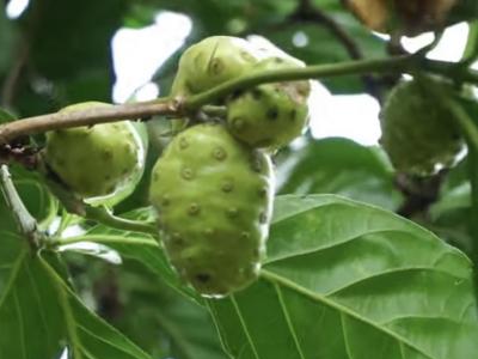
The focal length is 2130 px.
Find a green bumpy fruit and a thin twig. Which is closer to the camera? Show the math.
Green bumpy fruit: at (213, 208), depth ~ 85.3 cm
Thin twig: at (19, 210), depth ~ 100.5 cm
Depths: 85.3 < 100.5
Answer: green bumpy fruit
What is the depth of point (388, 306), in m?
1.023
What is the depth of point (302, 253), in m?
1.032
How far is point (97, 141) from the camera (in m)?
0.910
